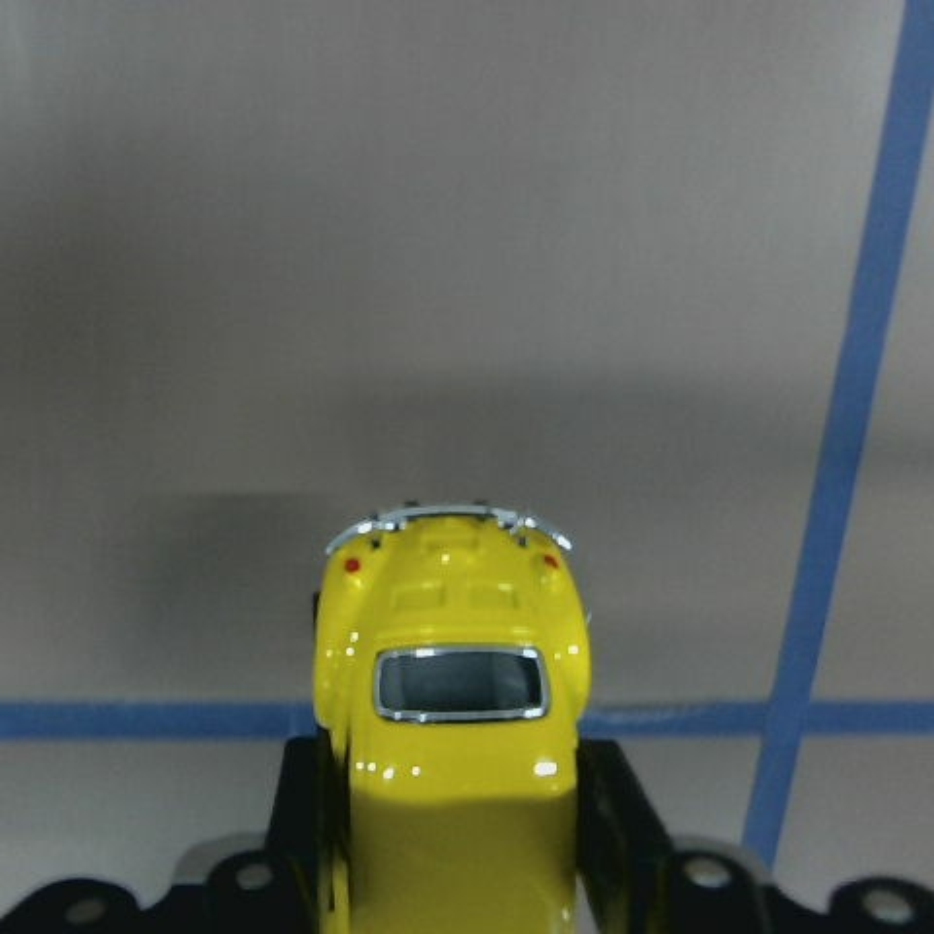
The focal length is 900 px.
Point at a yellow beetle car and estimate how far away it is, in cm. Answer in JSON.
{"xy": [454, 646], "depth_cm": 13.2}
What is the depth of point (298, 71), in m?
0.172
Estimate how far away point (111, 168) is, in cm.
17.3
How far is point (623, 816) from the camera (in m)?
0.118
